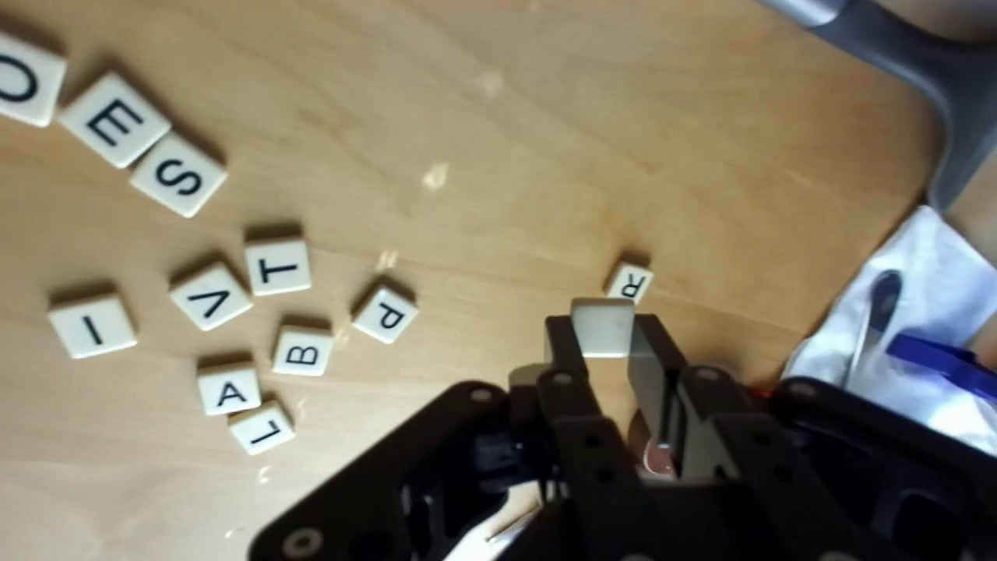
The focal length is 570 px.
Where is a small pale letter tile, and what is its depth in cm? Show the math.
Position in the image: (604, 326)
Endpoints: (602, 298), (602, 358)
Apparent size = 358 − 298 = 60 px
Real size ≈ 1.8 cm
Distance from the camera = focal length × real size ÷ apparent size = 570 × 1.8 ÷ 60 = 17.1 cm
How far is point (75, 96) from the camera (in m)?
0.148
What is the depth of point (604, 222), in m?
0.231
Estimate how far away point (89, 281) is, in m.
0.171
